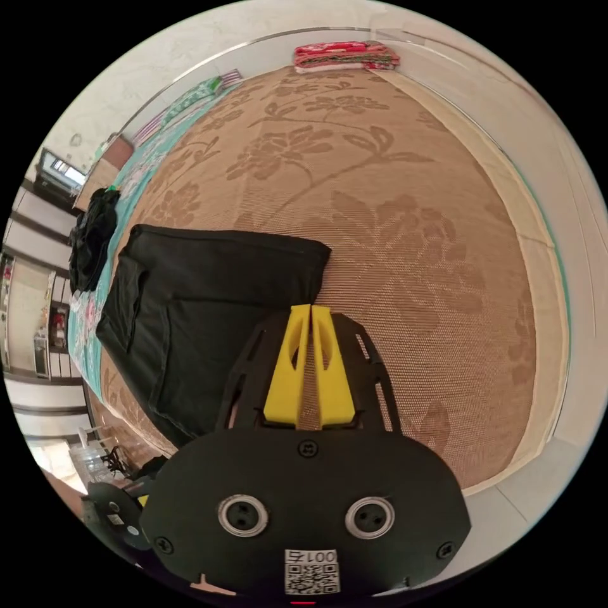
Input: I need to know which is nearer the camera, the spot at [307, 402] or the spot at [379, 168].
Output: spot at [307, 402]
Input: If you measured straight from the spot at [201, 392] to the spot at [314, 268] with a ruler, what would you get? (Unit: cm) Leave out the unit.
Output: 19.5
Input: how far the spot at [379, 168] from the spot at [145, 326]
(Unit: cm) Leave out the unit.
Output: 42.3
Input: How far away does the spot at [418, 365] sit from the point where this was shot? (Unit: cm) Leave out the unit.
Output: 14.1
